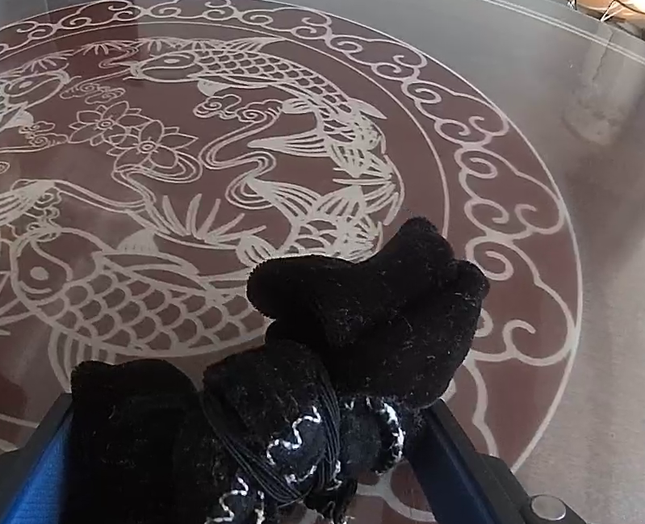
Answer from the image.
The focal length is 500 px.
Give the depth of the bunched black glove near (306, 391) relative to the camera. Reply in plain English. -> The photo places the bunched black glove near (306, 391) at a depth of 9.1 cm.
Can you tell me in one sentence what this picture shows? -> A bunched-up black fabric item with white stitching is between the gripper's jaws, above a brown and grey surface decorated with fish, flowers and swirling patterns.
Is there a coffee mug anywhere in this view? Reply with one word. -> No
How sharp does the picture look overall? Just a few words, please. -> Somewhat soft, but clear enough
